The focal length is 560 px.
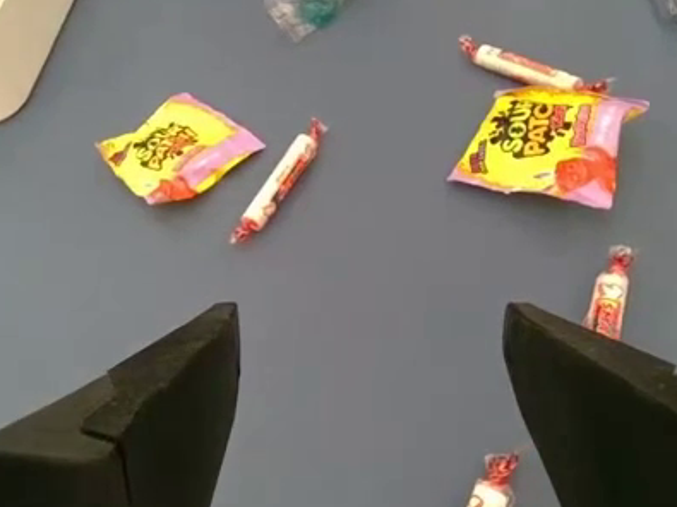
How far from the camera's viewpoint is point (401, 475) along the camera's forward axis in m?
0.214

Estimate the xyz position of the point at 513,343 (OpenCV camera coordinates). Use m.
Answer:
(0.033, 0.017, 0.106)

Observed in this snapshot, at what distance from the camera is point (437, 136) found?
30.7 cm

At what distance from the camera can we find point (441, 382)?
0.231 meters

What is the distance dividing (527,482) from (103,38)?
419 mm

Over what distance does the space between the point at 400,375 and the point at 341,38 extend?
0.790 feet

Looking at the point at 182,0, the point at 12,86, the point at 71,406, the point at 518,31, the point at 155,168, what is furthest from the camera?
the point at 182,0

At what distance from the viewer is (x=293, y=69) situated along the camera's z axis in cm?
36.2

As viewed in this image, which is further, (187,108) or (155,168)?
(187,108)

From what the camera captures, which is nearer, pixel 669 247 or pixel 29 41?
pixel 669 247

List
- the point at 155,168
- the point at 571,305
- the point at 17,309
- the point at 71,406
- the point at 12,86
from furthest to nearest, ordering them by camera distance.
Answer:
the point at 12,86
the point at 155,168
the point at 17,309
the point at 571,305
the point at 71,406

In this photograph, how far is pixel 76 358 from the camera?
0.267 meters

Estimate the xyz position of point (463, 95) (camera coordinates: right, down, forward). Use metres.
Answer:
(0.072, -0.092, 0.322)

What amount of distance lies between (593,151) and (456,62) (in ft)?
0.389

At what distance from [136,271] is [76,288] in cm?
3.4

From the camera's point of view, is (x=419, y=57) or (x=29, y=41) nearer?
(x=419, y=57)

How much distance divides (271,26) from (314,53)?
0.168 feet

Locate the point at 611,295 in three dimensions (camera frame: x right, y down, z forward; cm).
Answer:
(11.1, 1.7, 22.9)

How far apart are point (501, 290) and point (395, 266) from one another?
0.049 metres

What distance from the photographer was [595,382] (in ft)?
0.257

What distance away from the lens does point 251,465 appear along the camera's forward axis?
225 mm

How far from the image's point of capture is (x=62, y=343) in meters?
0.273

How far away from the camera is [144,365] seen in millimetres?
77
